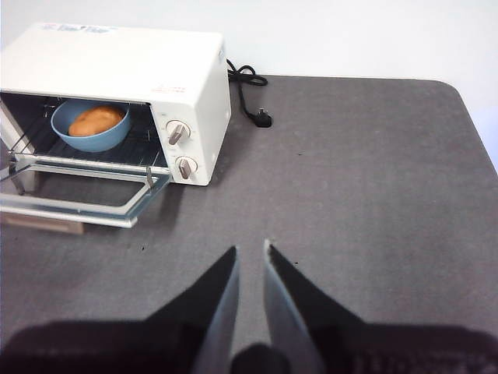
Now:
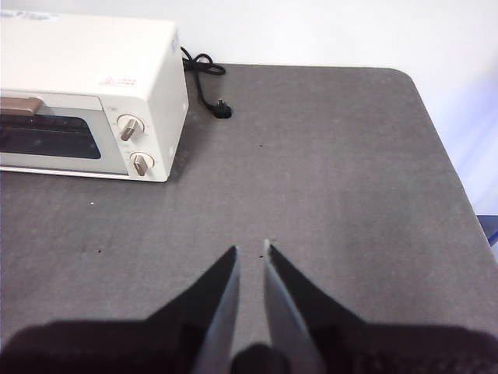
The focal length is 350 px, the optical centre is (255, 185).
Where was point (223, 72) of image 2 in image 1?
[265, 83]
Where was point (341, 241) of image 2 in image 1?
[378, 253]
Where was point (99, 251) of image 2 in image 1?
[143, 248]
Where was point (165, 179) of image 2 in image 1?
[206, 183]
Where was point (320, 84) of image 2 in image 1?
[362, 95]
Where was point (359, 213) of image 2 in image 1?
[398, 225]
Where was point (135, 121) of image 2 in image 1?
[182, 127]
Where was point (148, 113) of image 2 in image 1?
[194, 119]
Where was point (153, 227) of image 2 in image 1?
[193, 229]
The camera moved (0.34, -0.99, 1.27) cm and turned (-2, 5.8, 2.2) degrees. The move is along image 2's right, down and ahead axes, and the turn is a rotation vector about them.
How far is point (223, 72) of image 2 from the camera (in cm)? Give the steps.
Match in image 1: (265, 83)
Lens distortion: small
Corrected for the turn = (265, 83) rotated by (2, -5.8, -2.2) degrees = (225, 70)
Disparity in x = 225 - 223 = 2 px, too small to triangulate
Estimated depth ~ 83.6 cm
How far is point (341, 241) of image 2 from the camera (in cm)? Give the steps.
Match in image 1: (378, 253)
Lens distortion: small
Corrected for the turn = (378, 253) rotated by (2, -5.8, -2.2) degrees = (341, 235)
Disparity in y = 235 - 241 = -6 px, too small to triangulate
Estimated depth ~ 56.8 cm
